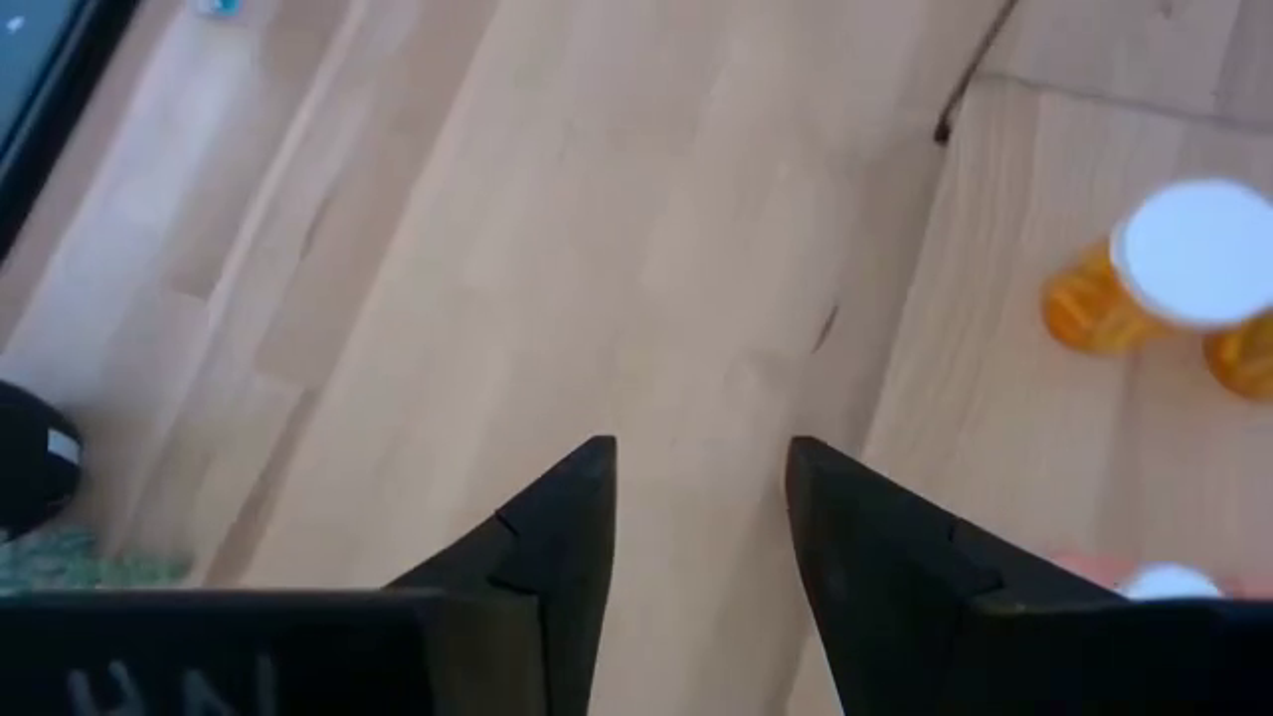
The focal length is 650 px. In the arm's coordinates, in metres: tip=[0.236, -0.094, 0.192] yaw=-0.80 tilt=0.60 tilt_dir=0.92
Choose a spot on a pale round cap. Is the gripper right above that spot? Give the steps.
Pale round cap: at (1190, 247)
Spot straight below the gripper: (708, 508)
Offset right in the image ≈ 0.147 m
Offset up in the image ≈ 0.073 m
Image right, in the arm's axes = (cos(yaw), sin(yaw)) = (cos(-0.80), sin(-0.80)) = (0.697, -0.717)
Image up, in the arm's axes = (-sin(yaw), cos(yaw)) = (0.717, 0.697)
Move = offset right * image right + offset up * image up = 0.147 * (0.697, -0.717) + 0.073 * (0.717, 0.697) = (0.155, -0.055) m
New position = tip + move = (0.236, -0.094) + (0.155, -0.055) = (0.391, -0.149) m
Length of the move = sqrt(0.155^2 + (-0.055)^2) = 0.164 m
Lined up (within 0.02 m)? 0.164 >= 0.02, so no
